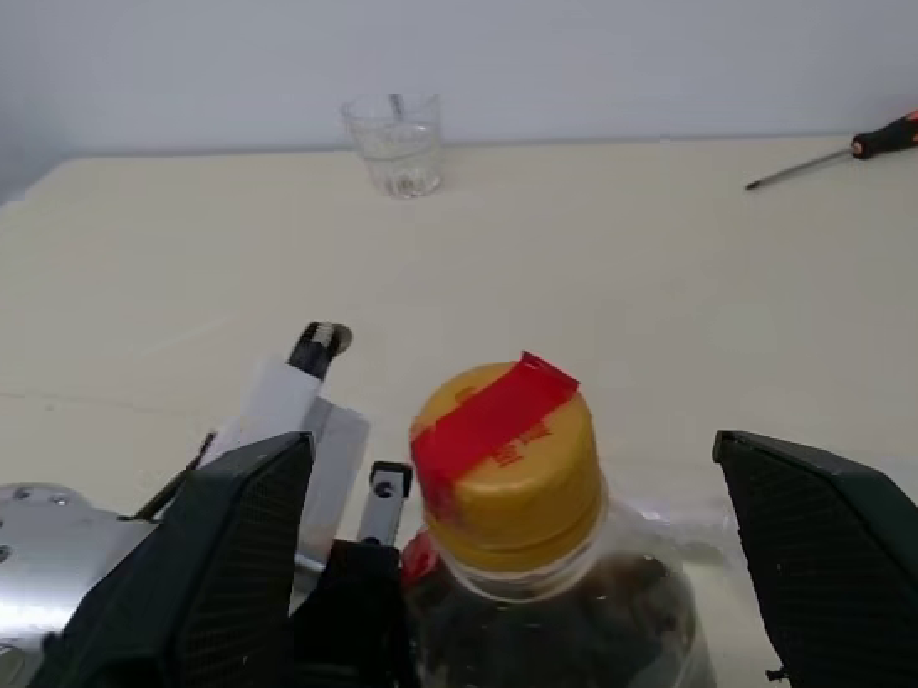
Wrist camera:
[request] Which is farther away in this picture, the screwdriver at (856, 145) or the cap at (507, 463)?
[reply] The screwdriver.
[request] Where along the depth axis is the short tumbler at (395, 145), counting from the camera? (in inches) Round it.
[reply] 22 inches.
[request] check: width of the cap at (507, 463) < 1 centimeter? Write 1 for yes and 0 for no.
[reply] 0
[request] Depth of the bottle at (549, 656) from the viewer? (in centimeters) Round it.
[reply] 11 centimeters.
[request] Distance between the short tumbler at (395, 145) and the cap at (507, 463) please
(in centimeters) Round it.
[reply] 53 centimeters.
